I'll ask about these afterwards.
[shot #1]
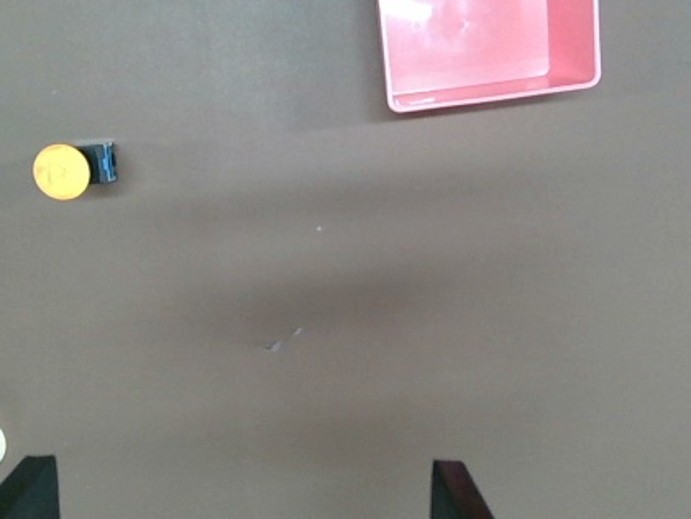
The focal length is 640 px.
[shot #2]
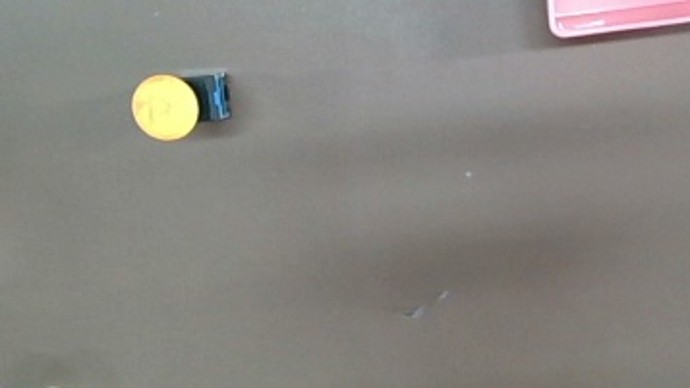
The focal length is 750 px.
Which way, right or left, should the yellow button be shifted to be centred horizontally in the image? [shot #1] right
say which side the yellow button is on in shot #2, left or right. left
